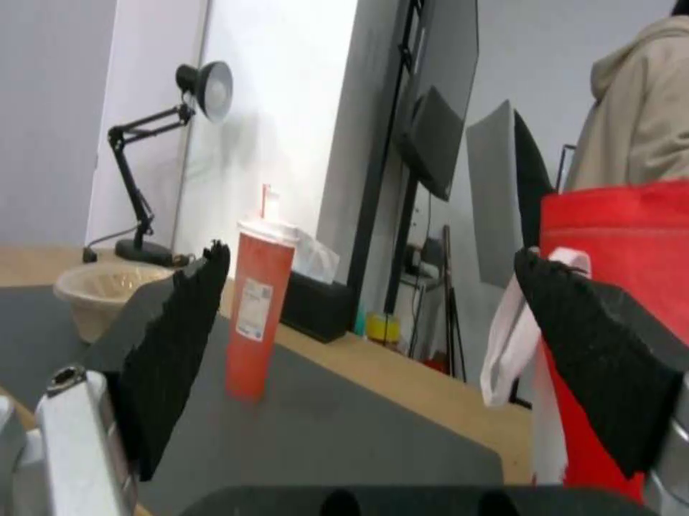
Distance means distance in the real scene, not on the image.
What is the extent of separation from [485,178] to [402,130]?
1.14 metres

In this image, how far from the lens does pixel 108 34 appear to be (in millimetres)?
1260

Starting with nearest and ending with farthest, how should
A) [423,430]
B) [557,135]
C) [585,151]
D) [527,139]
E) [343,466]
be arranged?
1. [343,466]
2. [423,430]
3. [585,151]
4. [527,139]
5. [557,135]

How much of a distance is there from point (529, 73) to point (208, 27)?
2636 millimetres

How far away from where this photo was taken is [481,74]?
298.7cm

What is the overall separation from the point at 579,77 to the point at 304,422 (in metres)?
3.13

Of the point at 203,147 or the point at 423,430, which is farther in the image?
the point at 203,147

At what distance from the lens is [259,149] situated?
1.07 m

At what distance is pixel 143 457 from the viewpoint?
0.258 ft

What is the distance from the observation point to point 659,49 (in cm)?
89.7

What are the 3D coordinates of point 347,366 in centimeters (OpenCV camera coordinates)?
(0.6, 17.2, 73.5)

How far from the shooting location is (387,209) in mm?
1398

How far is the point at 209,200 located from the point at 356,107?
52.9 cm

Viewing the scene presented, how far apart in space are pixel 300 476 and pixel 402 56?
91.5 centimetres

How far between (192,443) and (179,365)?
0.38m

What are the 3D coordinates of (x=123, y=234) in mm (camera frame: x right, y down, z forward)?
(-809, -64, 1263)

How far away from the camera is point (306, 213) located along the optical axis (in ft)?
3.29

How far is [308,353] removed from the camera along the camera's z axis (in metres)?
0.74

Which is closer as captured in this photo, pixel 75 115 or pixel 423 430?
pixel 423 430

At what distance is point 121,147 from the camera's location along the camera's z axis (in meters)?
1.02

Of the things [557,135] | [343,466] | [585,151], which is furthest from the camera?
[557,135]

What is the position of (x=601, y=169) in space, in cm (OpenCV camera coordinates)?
(74.7, -19.4, 100.2)

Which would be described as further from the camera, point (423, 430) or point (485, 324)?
point (485, 324)
